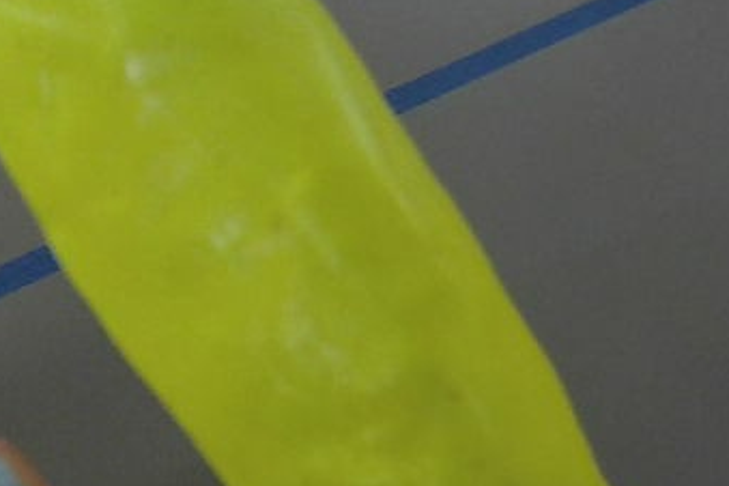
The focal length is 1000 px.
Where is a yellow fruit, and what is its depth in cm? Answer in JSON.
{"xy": [218, 173], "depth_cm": 13.6}
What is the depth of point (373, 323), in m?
0.133
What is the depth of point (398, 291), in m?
0.134
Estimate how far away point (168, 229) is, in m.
0.141
